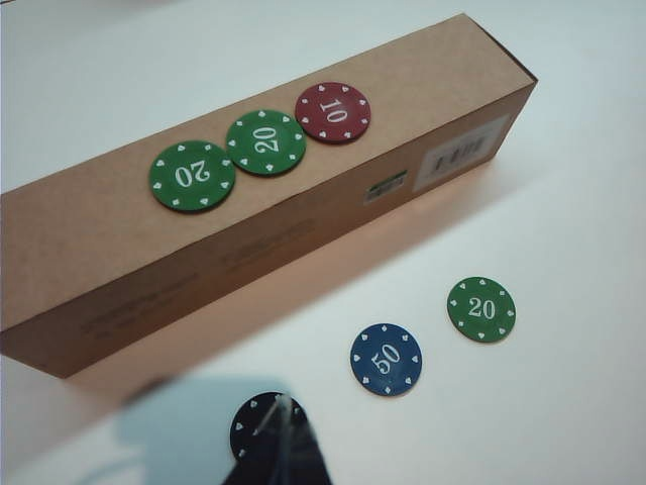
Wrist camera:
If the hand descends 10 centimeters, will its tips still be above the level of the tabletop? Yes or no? yes
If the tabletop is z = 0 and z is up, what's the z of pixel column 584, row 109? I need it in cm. 0.0
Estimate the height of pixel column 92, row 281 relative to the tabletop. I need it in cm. 6.7
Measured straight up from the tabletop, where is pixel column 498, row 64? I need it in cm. 6.7
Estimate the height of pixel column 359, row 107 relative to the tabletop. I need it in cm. 6.9
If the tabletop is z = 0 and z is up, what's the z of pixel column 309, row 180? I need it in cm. 6.7
